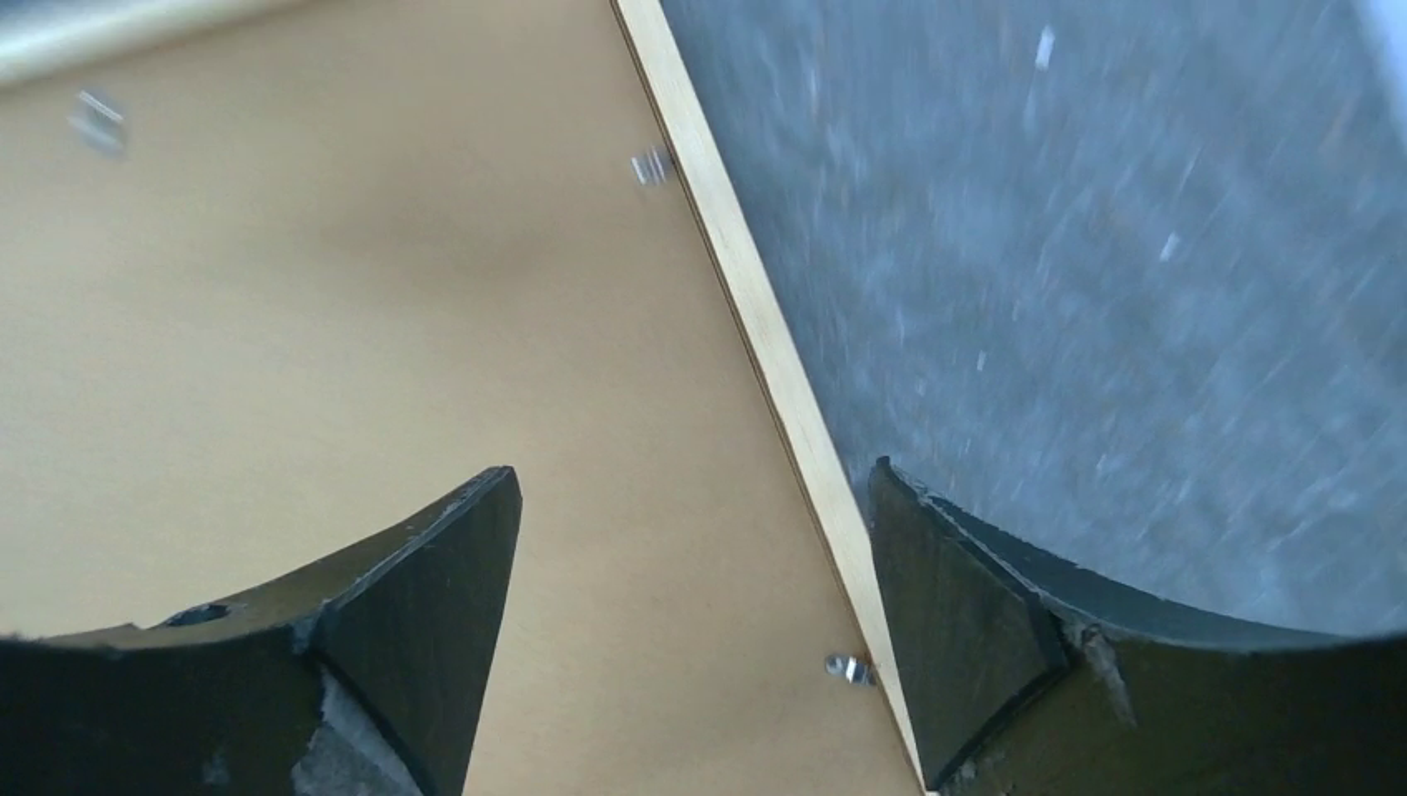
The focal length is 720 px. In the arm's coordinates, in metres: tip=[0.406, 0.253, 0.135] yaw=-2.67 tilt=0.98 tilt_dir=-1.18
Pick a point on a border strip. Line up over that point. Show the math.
Border strip: pixel (701, 166)
Spot straight below the gripper: (660, 473)
Offset right in the picture ≈ 0.014 m
Offset up in the picture ≈ 0.114 m
Picture right, in the arm's axes = (cos(yaw), sin(yaw)) = (cos(-2.67), sin(-2.67)) = (-0.891, -0.454)
Picture up, in the arm's axes = (-sin(yaw), cos(yaw)) = (0.454, -0.891)
Move = offset right * picture right + offset up * picture up = 0.014 * (-0.891, -0.454) + 0.114 * (0.454, -0.891) = (0.039, -0.108) m
Target = tip + move = (0.406, 0.253) + (0.039, -0.108) = (0.445, 0.145) m
Length of the move = sqrt(0.039^2 + (-0.108)^2) = 0.115 m
Lined up to begin with (within 0.02 m)? 0.115 >= 0.02, so no
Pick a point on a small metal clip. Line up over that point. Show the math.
Small metal clip: pixel (652, 165)
Spot straight below the gripper: (660, 473)
Offset right in the picture ≈ -0.004 m
Offset up in the picture ≈ 0.116 m
Picture right, in the arm's axes = (cos(yaw), sin(yaw)) = (cos(-2.67), sin(-2.67)) = (-0.891, -0.454)
Picture up, in the arm's axes = (-sin(yaw), cos(yaw)) = (0.454, -0.891)
Move = offset right * picture right + offset up * picture up = -0.004 * (-0.891, -0.454) + 0.116 * (0.454, -0.891) = (0.056, -0.102) m
Target = tip + move = (0.406, 0.253) + (0.056, -0.102) = (0.462, 0.151) m
Length of the move = sqrt(0.056^2 + (-0.102)^2) = 0.116 m
Lined up to begin with (within 0.02 m)? 0.116 >= 0.02, so no
